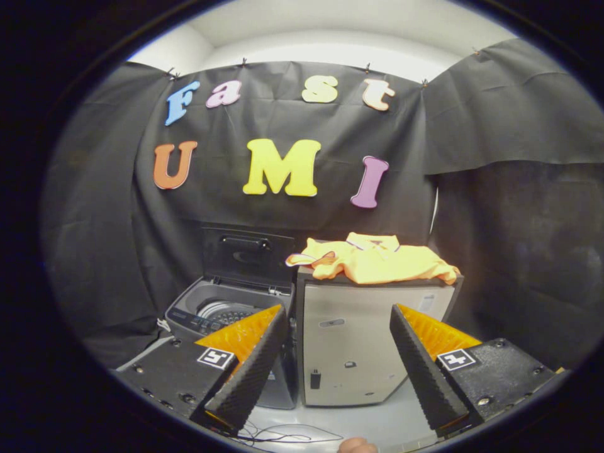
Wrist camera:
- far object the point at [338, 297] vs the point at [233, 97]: The point at [233, 97].
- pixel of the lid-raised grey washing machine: [221, 308]
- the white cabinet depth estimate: 0.428 m.
